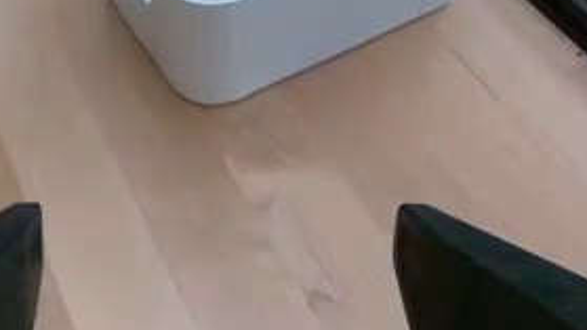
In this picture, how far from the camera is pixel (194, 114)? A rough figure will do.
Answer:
approximately 34 centimeters
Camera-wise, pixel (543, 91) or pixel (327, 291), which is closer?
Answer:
pixel (327, 291)
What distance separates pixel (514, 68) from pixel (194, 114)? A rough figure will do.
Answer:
approximately 17 centimeters
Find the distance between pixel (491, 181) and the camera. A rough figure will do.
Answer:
approximately 34 centimeters
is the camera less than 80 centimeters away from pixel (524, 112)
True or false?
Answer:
true
